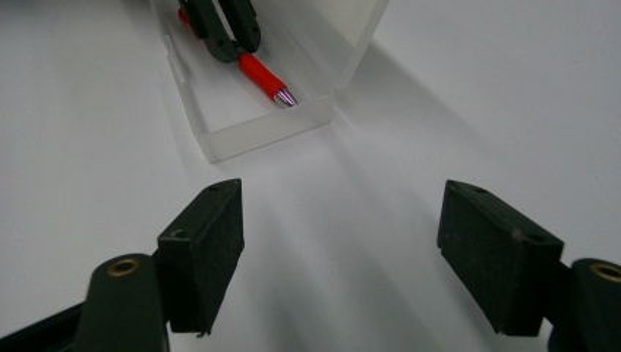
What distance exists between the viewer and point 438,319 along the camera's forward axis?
0.370 feet

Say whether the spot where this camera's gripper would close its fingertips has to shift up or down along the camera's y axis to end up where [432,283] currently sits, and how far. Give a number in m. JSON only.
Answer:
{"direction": "down", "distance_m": 0.034}

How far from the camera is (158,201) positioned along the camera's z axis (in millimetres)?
145

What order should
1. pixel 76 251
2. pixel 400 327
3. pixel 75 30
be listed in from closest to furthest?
pixel 400 327 < pixel 76 251 < pixel 75 30

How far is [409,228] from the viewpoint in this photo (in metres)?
0.134

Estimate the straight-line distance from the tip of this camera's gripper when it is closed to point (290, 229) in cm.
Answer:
3.3

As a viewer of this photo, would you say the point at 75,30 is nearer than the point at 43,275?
No

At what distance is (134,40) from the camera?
0.745 feet

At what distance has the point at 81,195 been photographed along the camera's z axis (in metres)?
0.149

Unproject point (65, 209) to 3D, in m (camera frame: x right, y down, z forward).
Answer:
(-0.112, 0.015, 0.144)

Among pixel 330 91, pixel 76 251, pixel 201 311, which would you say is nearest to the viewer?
pixel 201 311

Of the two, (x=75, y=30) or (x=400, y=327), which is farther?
(x=75, y=30)

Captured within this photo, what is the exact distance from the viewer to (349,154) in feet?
0.519

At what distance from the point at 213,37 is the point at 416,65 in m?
0.125

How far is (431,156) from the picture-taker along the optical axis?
0.514ft

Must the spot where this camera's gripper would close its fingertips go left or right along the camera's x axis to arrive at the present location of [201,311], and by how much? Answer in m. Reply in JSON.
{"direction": "left", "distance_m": 0.032}

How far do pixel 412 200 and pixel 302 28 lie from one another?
11.8 centimetres

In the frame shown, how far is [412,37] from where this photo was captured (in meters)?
0.218

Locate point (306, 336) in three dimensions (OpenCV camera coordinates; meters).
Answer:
(-0.001, 0.056, 0.111)

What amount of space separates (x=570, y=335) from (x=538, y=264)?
13mm

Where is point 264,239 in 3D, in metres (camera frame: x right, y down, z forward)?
(-0.019, 0.027, 0.133)

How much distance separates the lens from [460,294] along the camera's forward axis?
0.118 meters

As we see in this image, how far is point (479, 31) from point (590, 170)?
122 mm

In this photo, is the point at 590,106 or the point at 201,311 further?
the point at 590,106

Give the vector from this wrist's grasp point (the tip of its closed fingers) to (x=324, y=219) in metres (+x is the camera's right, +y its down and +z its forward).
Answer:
(-0.003, 0.012, 0.025)

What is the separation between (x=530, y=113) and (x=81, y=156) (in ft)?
0.787

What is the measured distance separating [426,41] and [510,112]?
7.6 centimetres
